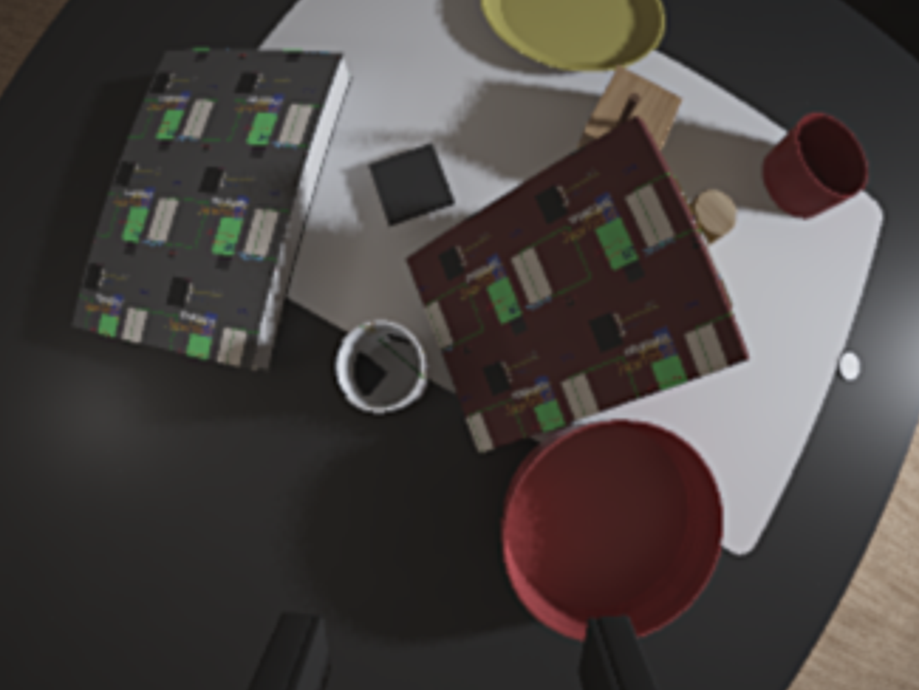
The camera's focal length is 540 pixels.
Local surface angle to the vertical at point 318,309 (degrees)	89
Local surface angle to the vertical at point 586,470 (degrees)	90
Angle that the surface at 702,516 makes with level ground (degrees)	86
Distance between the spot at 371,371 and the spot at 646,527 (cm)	21
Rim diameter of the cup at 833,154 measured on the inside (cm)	6
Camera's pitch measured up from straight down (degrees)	7
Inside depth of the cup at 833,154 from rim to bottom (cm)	5
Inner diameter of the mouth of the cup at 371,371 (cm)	5
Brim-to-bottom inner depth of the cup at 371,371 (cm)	6
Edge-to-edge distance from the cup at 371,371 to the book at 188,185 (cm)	6
